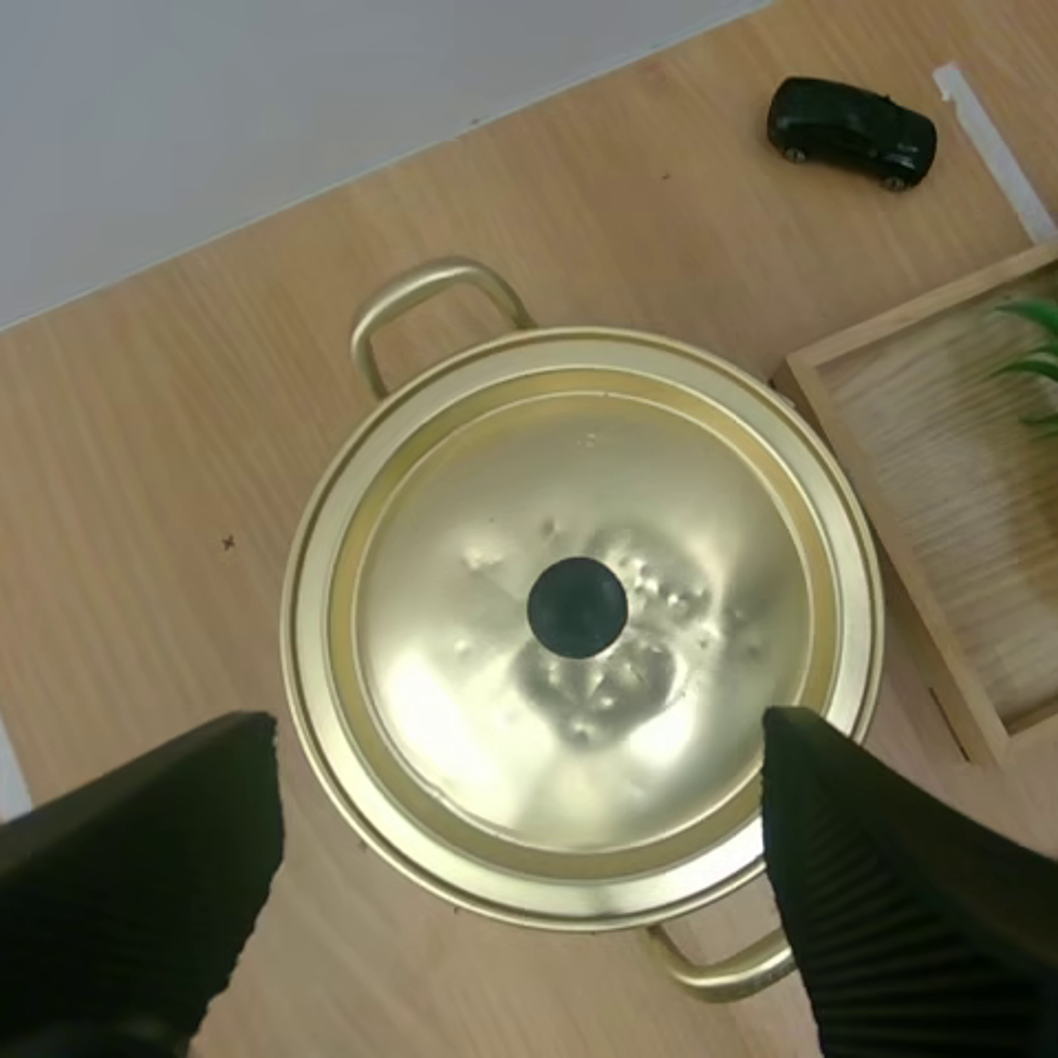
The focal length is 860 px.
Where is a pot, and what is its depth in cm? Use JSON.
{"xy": [583, 644], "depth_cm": 22.3}
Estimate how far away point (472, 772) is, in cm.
24.2
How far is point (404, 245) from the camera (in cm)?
34.7
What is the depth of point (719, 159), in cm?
35.4
